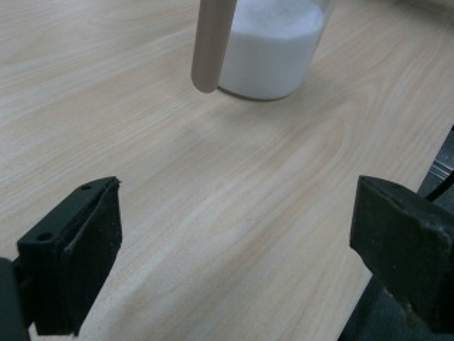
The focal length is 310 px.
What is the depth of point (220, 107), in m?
0.204
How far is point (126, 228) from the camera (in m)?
0.141
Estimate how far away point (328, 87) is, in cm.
23.7
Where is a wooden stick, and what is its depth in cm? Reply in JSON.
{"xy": [210, 43], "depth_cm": 15.3}
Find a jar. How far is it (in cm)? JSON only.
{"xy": [270, 49], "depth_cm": 18.3}
